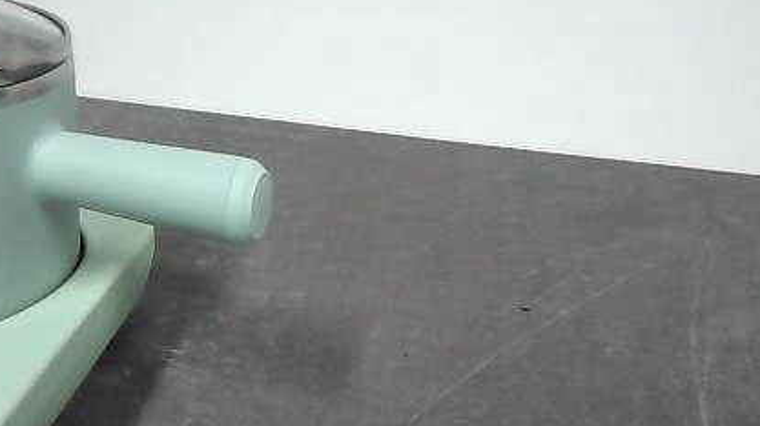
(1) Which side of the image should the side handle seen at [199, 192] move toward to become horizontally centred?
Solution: right
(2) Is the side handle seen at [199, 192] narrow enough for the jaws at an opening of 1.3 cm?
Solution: No
